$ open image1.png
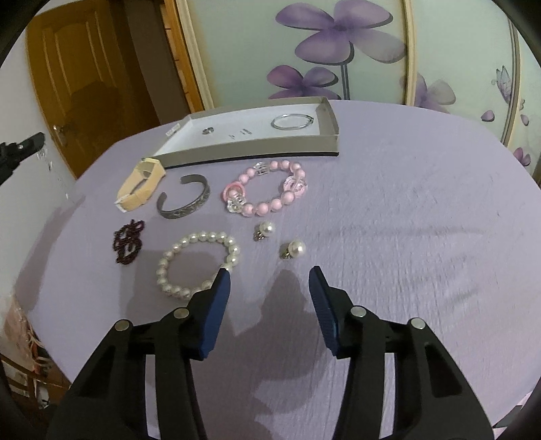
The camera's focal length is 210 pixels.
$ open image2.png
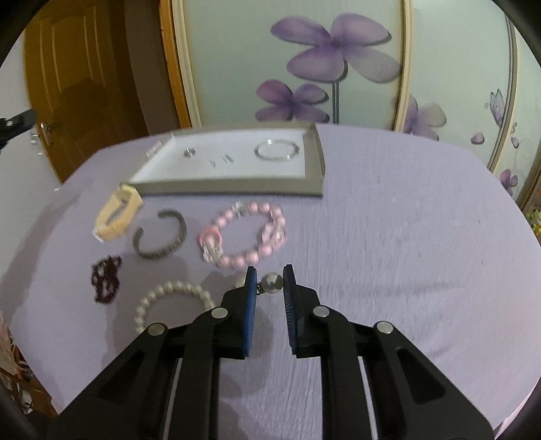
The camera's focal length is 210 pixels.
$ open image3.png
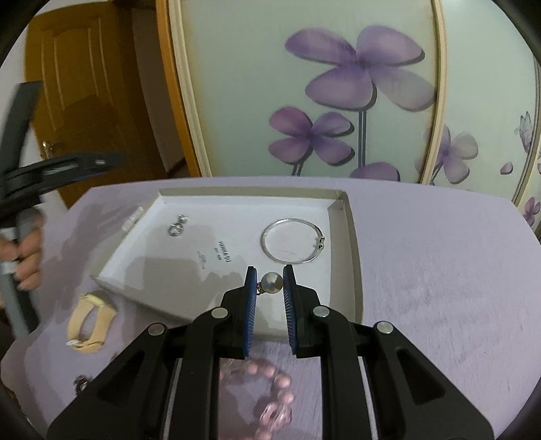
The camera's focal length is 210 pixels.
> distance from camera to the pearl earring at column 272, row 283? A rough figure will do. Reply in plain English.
I'd estimate 13 cm.
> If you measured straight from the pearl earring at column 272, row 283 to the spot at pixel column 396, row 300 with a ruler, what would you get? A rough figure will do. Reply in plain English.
Just about 13 cm.
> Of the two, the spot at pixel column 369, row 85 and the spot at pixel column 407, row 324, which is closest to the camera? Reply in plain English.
The spot at pixel column 407, row 324, by the look of it.
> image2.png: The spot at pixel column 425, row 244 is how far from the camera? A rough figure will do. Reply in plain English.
Somewhere near 18 cm.
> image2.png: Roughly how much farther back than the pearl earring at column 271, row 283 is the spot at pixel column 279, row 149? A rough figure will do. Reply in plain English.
Depth difference is 20 cm.
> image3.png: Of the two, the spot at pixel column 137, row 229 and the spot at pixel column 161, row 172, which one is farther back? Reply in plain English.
The spot at pixel column 161, row 172, it's more distant.
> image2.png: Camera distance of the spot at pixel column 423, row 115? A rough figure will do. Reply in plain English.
Looks like 63 cm.
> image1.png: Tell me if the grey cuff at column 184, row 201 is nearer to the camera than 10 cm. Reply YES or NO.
NO
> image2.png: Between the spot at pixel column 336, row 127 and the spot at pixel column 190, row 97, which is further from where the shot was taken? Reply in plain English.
The spot at pixel column 190, row 97 is deeper.
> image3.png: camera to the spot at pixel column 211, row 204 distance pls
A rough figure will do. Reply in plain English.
It's roughly 30 cm from the lens.
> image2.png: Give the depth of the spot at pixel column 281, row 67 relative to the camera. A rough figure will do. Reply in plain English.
Maybe 59 cm.
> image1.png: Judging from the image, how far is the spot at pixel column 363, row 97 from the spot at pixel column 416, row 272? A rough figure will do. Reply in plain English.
My estimate is 78 cm.
